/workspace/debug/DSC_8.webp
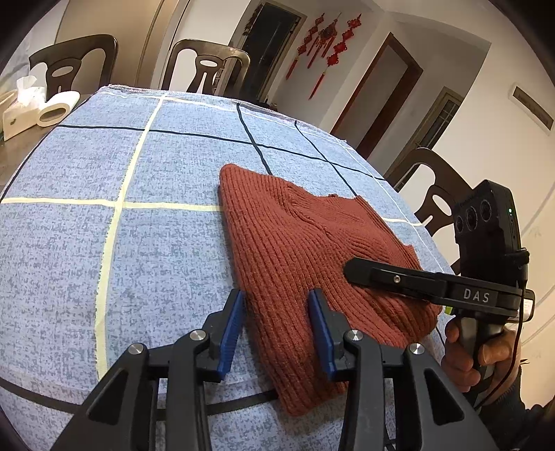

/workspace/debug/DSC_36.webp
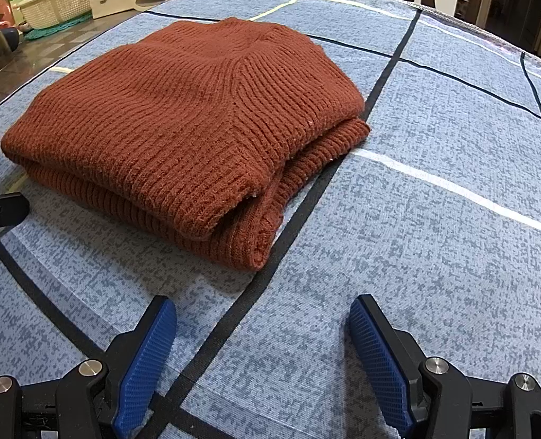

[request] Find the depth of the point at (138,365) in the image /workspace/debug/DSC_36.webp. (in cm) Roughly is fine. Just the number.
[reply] 8
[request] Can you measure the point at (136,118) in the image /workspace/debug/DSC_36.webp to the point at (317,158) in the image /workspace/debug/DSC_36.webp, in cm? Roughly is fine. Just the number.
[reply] 9
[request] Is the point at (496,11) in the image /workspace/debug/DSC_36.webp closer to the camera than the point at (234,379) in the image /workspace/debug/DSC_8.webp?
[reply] No
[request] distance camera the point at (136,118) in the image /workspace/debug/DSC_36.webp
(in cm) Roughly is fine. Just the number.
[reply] 14
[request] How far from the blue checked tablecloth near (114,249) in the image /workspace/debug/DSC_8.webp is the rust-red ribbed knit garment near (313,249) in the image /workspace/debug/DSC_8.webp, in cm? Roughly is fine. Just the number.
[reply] 14
